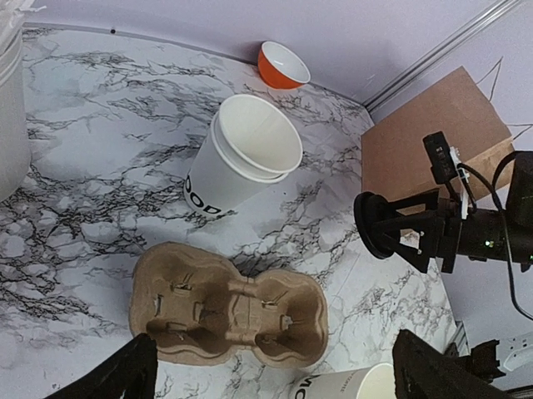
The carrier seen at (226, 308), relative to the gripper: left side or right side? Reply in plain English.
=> Left, no doubt.
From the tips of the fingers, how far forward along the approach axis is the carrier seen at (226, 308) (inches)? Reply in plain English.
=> Around 4.7 in to go.
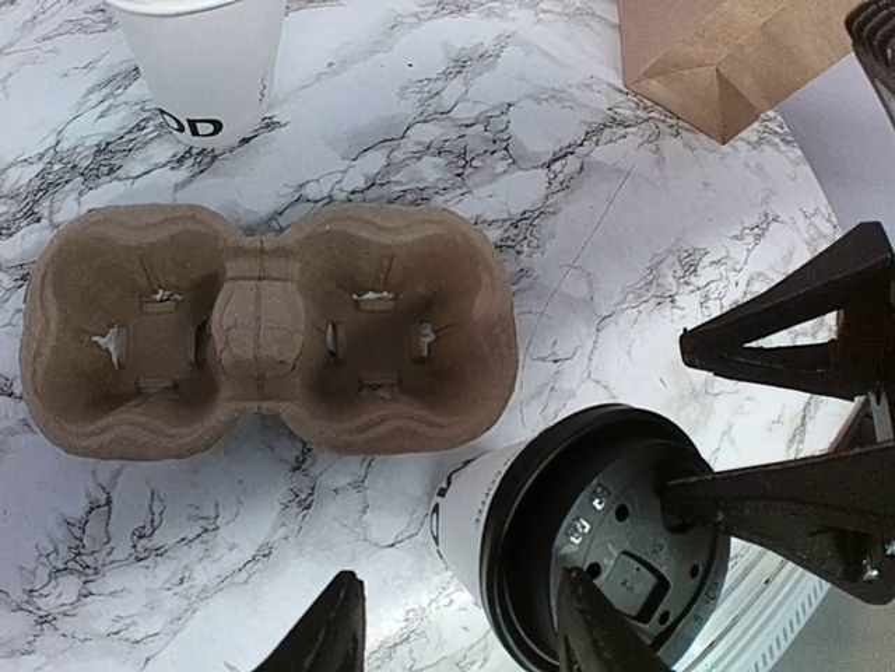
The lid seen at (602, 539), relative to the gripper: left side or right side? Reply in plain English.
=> Right, no doubt.
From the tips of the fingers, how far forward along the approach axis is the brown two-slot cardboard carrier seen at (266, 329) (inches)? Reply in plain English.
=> Around 3.7 in to go.
